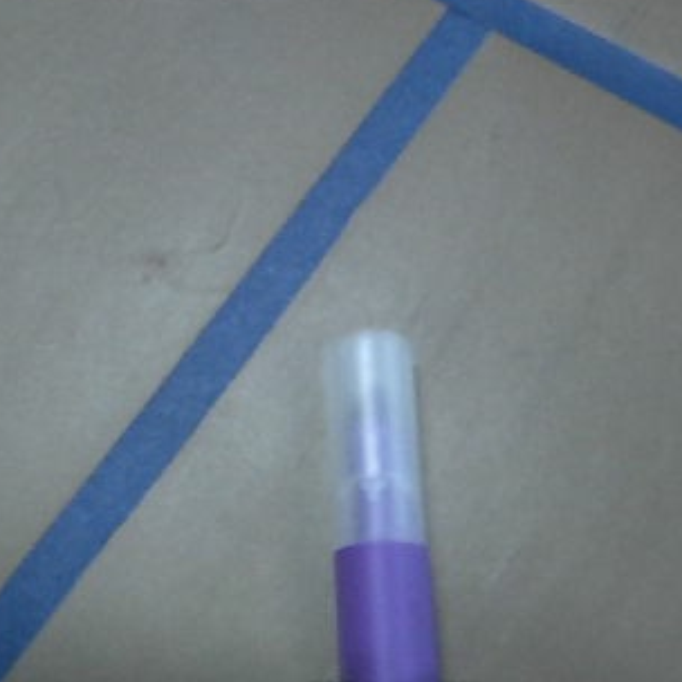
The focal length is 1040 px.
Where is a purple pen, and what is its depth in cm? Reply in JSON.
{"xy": [380, 561], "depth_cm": 16.7}
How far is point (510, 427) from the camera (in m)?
0.179
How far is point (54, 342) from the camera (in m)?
0.190
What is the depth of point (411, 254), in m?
0.191
